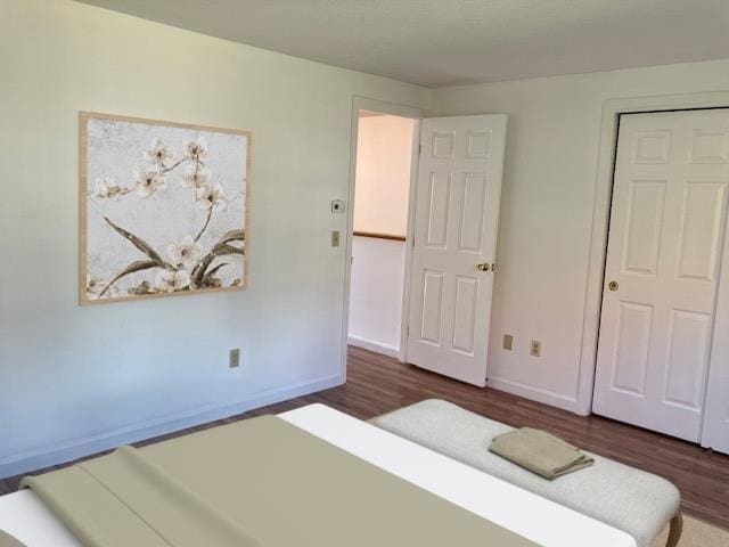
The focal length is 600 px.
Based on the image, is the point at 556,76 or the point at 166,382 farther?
the point at 556,76

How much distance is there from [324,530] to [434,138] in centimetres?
346

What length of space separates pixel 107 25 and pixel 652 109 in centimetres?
305

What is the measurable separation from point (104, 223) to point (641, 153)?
10.2ft

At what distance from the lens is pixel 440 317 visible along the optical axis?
4621mm

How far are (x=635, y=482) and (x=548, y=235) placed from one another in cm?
225

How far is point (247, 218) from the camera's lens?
357 centimetres

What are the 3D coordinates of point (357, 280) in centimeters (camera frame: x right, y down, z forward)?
(-7, 7, 546)

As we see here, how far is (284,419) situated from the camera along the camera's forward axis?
2354 millimetres

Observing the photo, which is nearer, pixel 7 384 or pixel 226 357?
pixel 7 384

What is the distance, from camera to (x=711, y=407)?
137 inches

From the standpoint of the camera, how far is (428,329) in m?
4.71

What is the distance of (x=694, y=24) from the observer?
2.69 metres

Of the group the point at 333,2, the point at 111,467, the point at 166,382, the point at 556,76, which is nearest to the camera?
the point at 111,467

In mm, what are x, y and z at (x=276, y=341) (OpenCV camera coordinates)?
(-573, 440, 3885)

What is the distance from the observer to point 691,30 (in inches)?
109

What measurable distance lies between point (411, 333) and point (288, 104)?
2.10 m

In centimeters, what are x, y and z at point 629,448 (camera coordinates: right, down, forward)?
(155, 102, 349)

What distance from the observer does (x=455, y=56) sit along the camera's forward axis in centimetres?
349

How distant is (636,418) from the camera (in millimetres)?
3791

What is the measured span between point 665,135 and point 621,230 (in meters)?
0.62

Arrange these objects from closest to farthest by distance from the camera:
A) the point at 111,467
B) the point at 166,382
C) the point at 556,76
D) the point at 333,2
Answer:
1. the point at 111,467
2. the point at 333,2
3. the point at 166,382
4. the point at 556,76

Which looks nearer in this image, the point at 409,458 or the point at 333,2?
the point at 409,458
